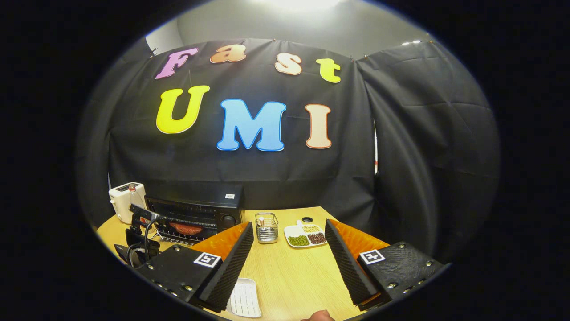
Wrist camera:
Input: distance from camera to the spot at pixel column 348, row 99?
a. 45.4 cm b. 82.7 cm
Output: b
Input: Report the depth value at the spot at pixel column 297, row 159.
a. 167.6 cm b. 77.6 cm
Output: b
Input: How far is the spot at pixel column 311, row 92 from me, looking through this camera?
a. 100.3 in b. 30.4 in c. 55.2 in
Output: b
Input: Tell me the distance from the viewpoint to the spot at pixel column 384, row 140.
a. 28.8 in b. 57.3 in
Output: a
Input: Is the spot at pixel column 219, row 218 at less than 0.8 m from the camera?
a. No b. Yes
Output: b
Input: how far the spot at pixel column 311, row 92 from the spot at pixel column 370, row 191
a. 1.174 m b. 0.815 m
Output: b
